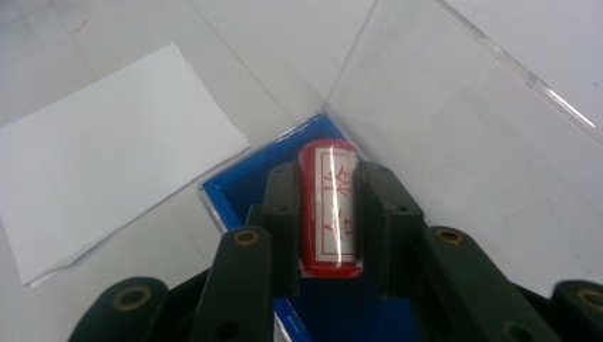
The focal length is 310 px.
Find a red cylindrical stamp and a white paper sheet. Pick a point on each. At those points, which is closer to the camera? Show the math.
Red cylindrical stamp: at (327, 160), depth ≈ 9.6 cm
White paper sheet: at (107, 150), depth ≈ 19.6 cm
Comparison: 9.6 < 19.6
Closer: red cylindrical stamp
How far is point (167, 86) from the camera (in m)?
0.216
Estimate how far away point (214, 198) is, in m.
0.166
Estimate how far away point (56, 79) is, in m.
0.221
